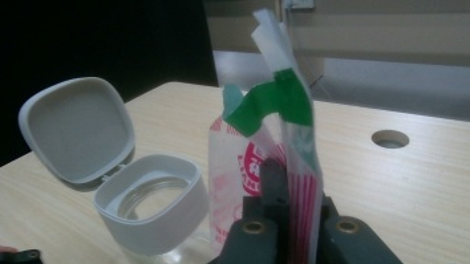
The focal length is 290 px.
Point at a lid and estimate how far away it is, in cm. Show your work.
Position in the image: (73, 117)
Opposite edges: (48, 87), (112, 169)
Size in the image = √((112 − 48)² + (169 − 87)²) = 104 px
True size ≈ 7.8 cm
Depth = focal length × true size ÷ size in the image = 290 × 7.8 ÷ 104 = 21.8 cm
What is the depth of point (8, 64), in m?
0.89
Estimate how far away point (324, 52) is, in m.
1.78
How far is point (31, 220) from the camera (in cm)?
36.7
